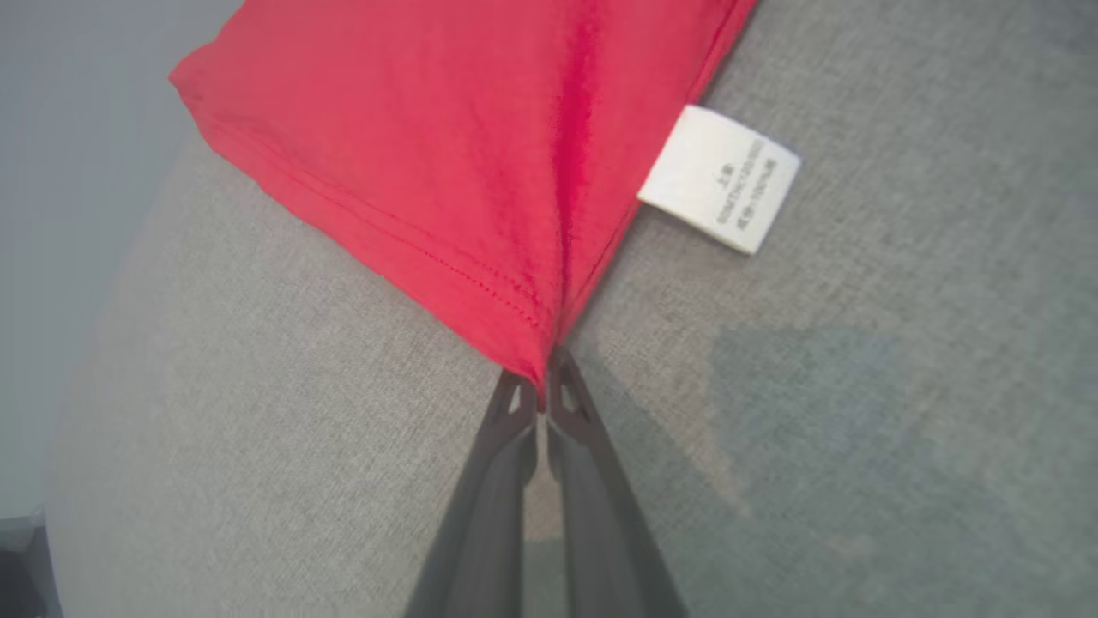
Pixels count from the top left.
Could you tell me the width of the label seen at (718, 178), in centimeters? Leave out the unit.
3.0

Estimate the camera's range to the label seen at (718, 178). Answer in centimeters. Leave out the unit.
9.8

